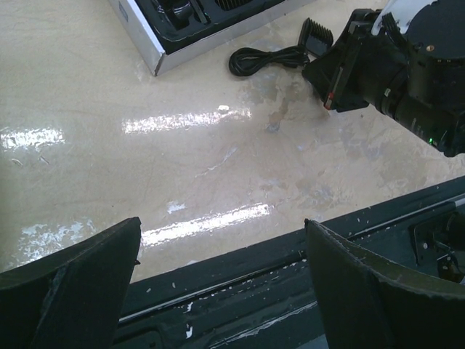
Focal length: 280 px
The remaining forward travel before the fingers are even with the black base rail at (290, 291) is 57 millimeters.
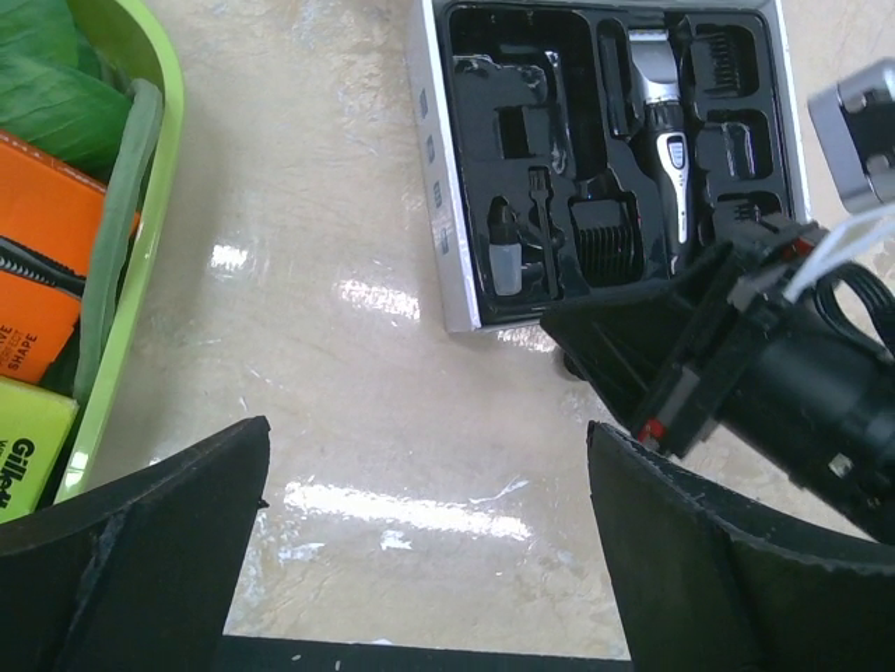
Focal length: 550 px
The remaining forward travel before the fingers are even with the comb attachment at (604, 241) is 210 millimeters.
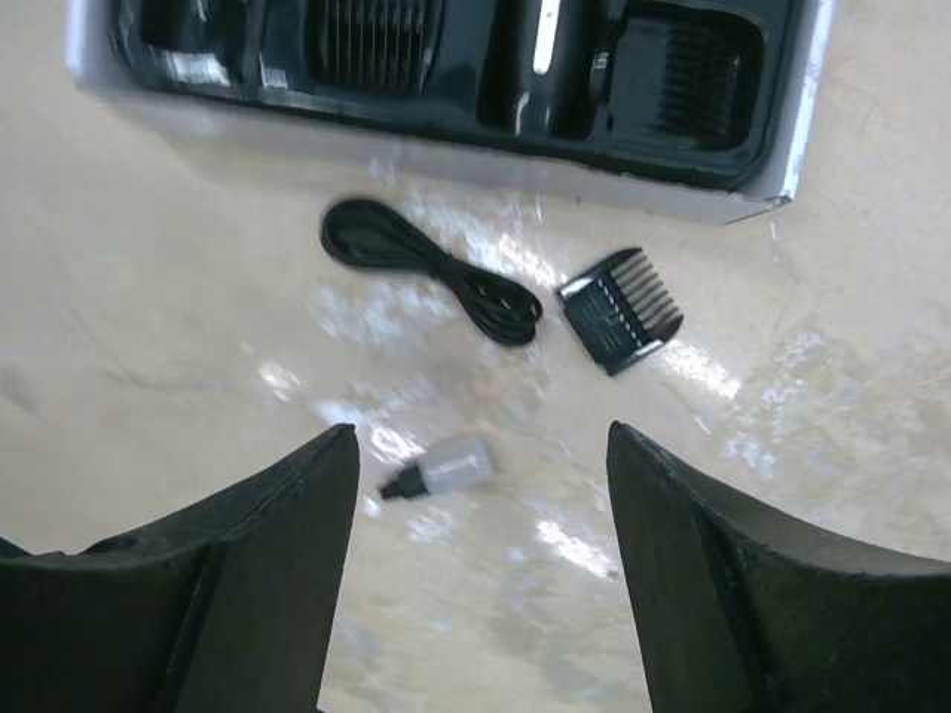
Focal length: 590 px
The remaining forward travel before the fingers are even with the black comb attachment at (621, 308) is 113 millimeters.
